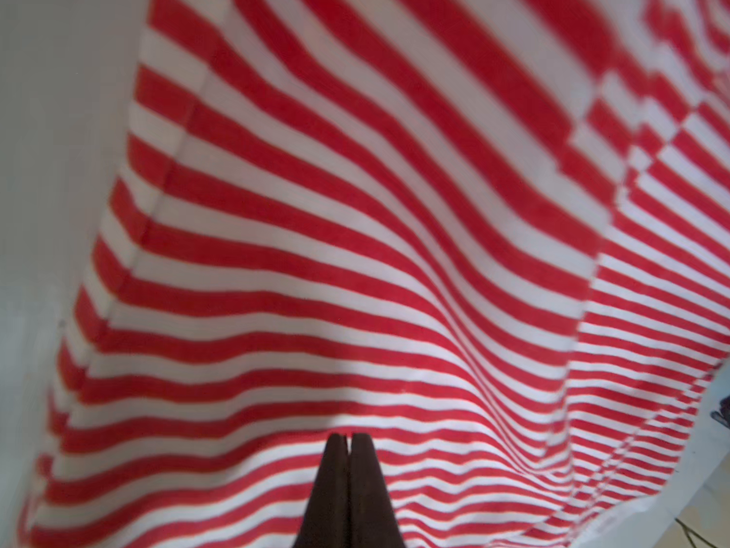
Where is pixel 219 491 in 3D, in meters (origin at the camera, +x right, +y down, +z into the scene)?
(-0.042, 0.058, 0.093)

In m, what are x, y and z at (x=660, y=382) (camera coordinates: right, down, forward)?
(0.171, 0.058, 0.200)

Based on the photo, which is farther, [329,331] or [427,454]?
[427,454]

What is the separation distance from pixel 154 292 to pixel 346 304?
4.4cm

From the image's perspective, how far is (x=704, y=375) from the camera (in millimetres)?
222

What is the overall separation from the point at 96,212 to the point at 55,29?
0.027 meters

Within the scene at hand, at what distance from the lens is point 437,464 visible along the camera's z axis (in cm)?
14.2

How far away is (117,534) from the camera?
0.082 m

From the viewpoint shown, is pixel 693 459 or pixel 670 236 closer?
pixel 670 236

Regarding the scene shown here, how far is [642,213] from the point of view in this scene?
120 millimetres

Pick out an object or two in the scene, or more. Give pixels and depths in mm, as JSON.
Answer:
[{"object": "striped cloth", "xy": [389, 227], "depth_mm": 82}]

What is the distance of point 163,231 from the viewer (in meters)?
0.063

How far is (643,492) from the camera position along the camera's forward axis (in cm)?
26.1

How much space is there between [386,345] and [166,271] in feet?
0.204

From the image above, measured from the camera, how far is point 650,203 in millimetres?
119

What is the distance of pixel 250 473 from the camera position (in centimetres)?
9.6

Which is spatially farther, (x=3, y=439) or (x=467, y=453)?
(x=467, y=453)

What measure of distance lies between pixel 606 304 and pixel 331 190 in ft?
0.428
